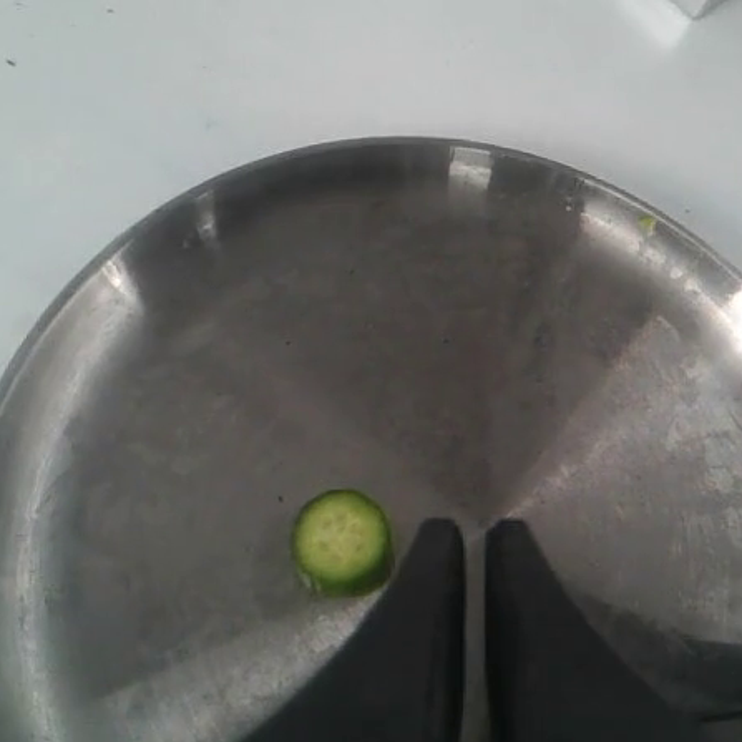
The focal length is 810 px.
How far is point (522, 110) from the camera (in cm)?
32.1
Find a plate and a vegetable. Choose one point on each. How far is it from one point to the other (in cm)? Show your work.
Plate: pixel (188, 332), depth ≈ 23.5 cm
Vegetable: pixel (344, 541), depth ≈ 21.5 cm
Difference across the image ≈ 7.3 cm
Depth difference = 23.5 - 21.5 = 2.0 cm
Total distance = sqrt(difference across the image^2 + depth difference^2) = sqrt(7.3^2 + 2.0^2) = 7.6 cm
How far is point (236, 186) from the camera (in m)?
0.249
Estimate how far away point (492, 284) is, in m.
0.272
